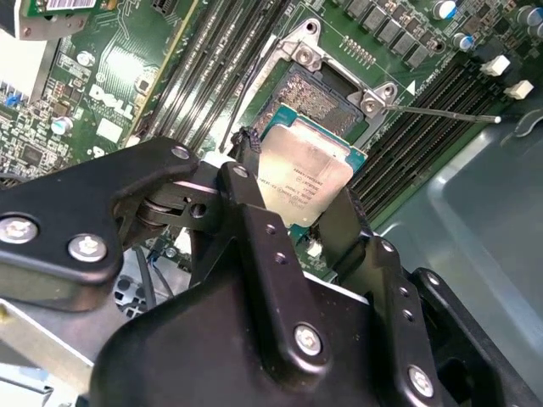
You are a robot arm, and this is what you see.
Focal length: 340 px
- Does the spot at pixel (467, 280) or the spot at pixel (411, 263) sit farther from the camera?
= spot at pixel (411, 263)
- Which is closest to the camera between the spot at pixel (102, 313) and the spot at pixel (457, 124)?
= spot at pixel (102, 313)
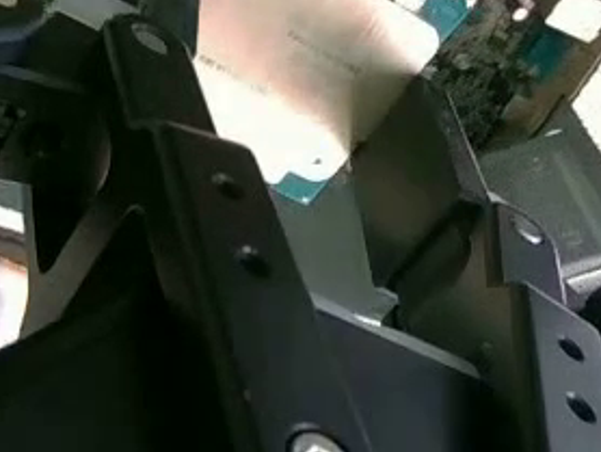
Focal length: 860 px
- Does the spot at pixel (392, 351) or the spot at pixel (46, 383) sit farther from the camera?
= spot at pixel (392, 351)
- Which is closest to the camera between the spot at pixel (76, 37) and the spot at pixel (413, 448)?
= spot at pixel (413, 448)
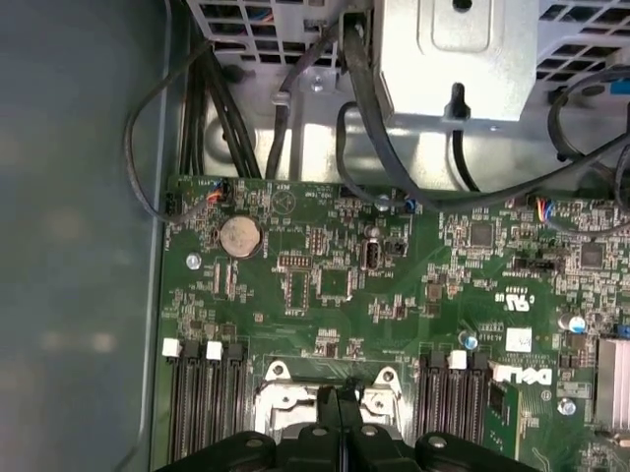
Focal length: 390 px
- Does the spot at pixel (514, 412) or the spot at pixel (54, 157) sit farther from the camera?
= spot at pixel (514, 412)
- Which is closest to the camera between the spot at pixel (472, 337) and the spot at pixel (454, 111)?
= spot at pixel (454, 111)
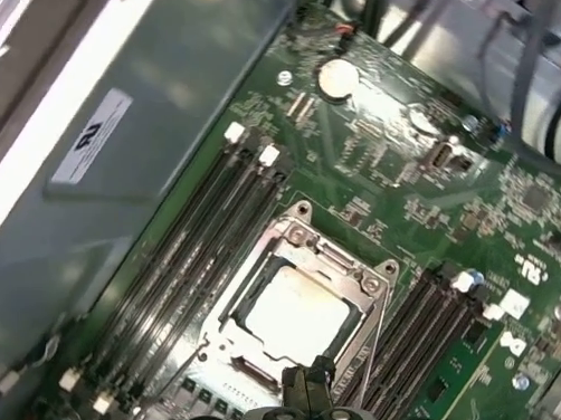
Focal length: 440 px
- Does the spot at pixel (497, 364) or the spot at pixel (236, 49) sit farther from the camera?
= spot at pixel (497, 364)
